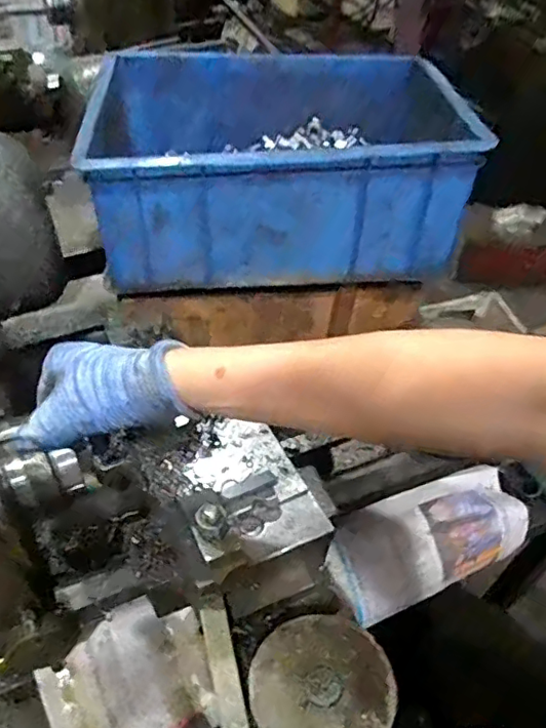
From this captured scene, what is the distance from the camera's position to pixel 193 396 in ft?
1.141

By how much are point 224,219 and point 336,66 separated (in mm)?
346

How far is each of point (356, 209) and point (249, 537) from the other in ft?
1.209

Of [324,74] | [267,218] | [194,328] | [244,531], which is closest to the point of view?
[244,531]

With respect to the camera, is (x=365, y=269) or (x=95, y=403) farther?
(x=365, y=269)

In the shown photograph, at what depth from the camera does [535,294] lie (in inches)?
89.53

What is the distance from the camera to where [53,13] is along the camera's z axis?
1191 mm

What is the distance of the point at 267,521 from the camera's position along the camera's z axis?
1.392 feet

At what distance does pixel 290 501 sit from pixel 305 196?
32.1cm

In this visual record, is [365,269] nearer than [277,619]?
No

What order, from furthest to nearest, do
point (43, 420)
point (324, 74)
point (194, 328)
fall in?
point (324, 74) > point (194, 328) > point (43, 420)

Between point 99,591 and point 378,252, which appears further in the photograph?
point 378,252

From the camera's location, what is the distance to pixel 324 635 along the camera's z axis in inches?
15.20

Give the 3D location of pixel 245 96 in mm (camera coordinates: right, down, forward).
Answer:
(-39, -341, 843)

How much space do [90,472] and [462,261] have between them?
6.331 ft

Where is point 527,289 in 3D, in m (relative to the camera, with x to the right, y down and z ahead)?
(0.932, -0.248, 2.272)

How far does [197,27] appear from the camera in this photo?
4.287ft

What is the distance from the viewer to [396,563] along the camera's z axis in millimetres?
604

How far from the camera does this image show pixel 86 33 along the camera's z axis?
122.0cm

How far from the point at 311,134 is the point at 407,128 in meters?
0.147

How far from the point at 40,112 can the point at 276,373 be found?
107.4 centimetres

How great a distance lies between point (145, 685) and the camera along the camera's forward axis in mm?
499

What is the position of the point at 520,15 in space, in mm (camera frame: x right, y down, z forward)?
(774, -1063, 2107)
